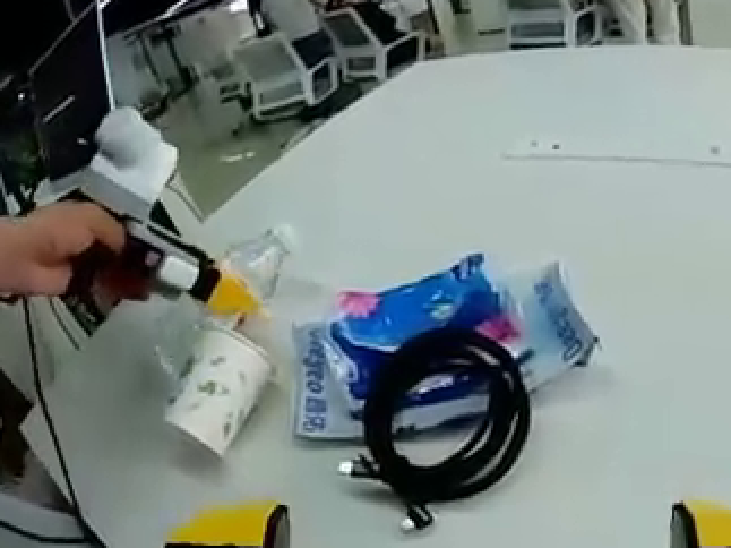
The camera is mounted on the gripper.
### How far from the camera would you say the point at [657, 390] is? Say it as you would aloud.
Nine inches

### Does the gap between the lens and the point at [161, 286] exceed 20 inches? Yes or no?
No

### Tell me: the point at [693, 519] or the point at [367, 109], which is nearer the camera?
The point at [693, 519]

### In terms of depth, which comes first from the camera: the point at [704, 381] or the point at [376, 164]?
The point at [704, 381]

### For this image, determine the depth of the point at [714, 467]. Say it as you would aloud.
Seven inches

